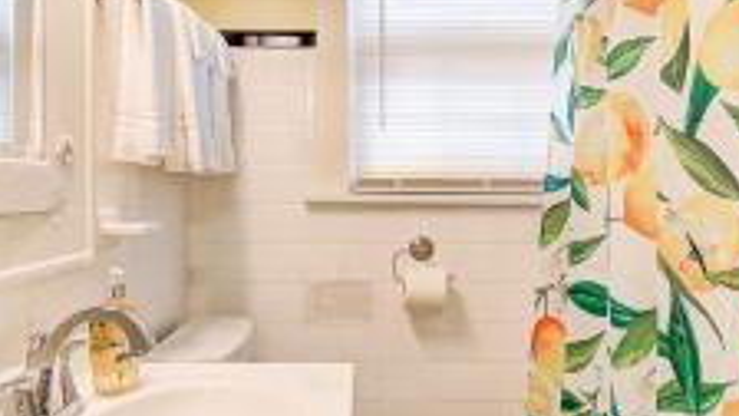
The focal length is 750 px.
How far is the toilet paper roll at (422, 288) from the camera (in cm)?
202.9
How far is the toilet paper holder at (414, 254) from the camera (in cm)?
211.5
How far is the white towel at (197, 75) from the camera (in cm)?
171.9
